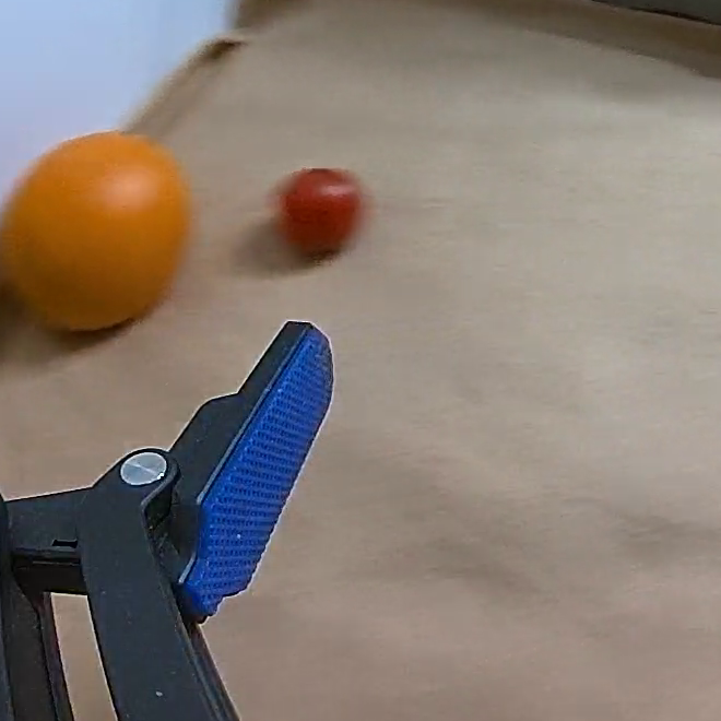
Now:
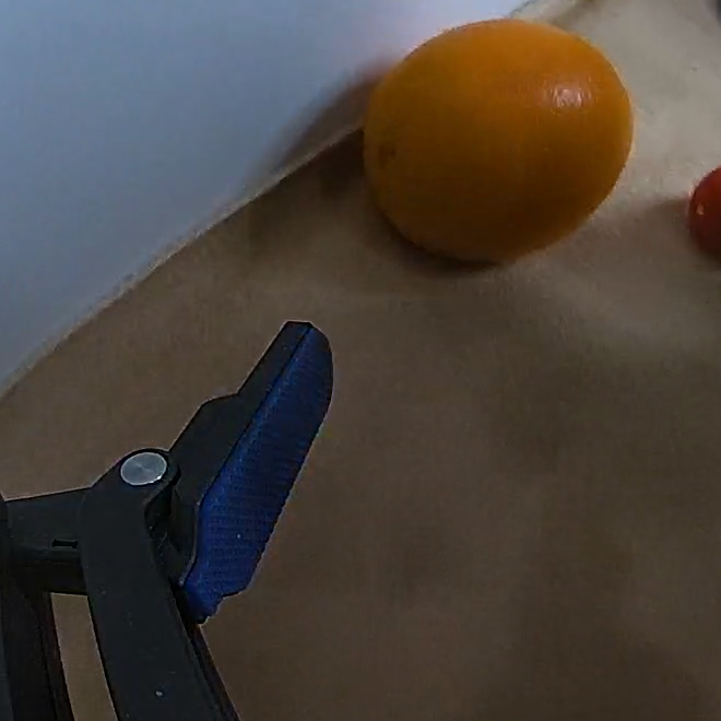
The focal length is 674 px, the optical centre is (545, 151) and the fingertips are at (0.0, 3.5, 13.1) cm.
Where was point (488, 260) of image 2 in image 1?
[126, 320]
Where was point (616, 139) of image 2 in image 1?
[175, 200]
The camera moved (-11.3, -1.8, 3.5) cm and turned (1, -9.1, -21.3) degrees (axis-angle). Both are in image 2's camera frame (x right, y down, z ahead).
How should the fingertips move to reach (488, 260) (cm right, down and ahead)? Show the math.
In image 1: (126, 320)
Lens distortion: too large to triangulate
Depth by eye ~ 17.6 cm
Right of the camera = (x - centre x) * depth / focal length = (488 - 545) * 17.6 / 674 = -1.5 cm
Down from the camera = (y - centre y) * depth / focal length = (260 - 151) * 17.6 / 674 = 2.8 cm
From the fingertips = (right, down, depth) - fingertips = (-1.5, 2.8, 17.6) - (0.0, 3.5, 13.1) = (-1.5, -0.7, 4.5) cm
If I closed now, would that point be between the fingertips? no
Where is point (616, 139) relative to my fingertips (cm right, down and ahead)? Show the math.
In image 1: (175, 200)
Lens distortion: too large to triangulate
Depth by eye ~ 17.6 cm
Right of the camera = (x - centre x) * depth / focal length = (616 - 545) * 17.6 / 674 = 1.9 cm
Down from the camera = (y - centre y) * depth / focal length = (139 - 151) * 17.6 / 674 = -0.3 cm
From the fingertips = (right, down, depth) - fingertips = (1.9, -0.3, 17.6) - (0.0, 3.5, 13.1) = (1.9, -3.8, 4.5) cm
If I closed now, would that point be between the fingertips? no
